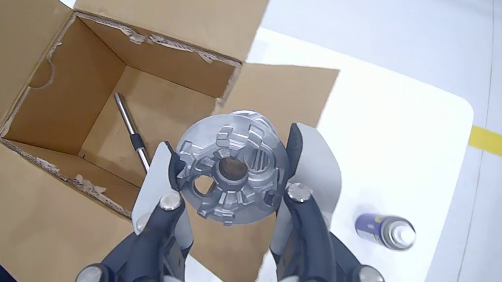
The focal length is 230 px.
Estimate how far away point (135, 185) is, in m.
0.431
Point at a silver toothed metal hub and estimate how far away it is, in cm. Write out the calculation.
Location: (231, 173)
Endpoints: (227, 114), (238, 223)
Size in the image = √((238 − 227)² + (223 − 114)²) = 110 px
True size ≈ 6.3 cm
Distance from the camera = focal length × true size ÷ size in the image = 230 × 6.3 ÷ 110 = 13.2 cm
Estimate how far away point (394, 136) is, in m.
0.404
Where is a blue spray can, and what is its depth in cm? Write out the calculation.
Location: (385, 231)
Endpoints: (381, 244), (388, 215)
Size in the image = √((388 − 381)² + (244 − 215)²) = 30 px
True size ≈ 4.0 cm
Distance from the camera = focal length × true size ÷ size in the image = 230 × 4.0 ÷ 30 = 30.7 cm
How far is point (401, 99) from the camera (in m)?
0.417
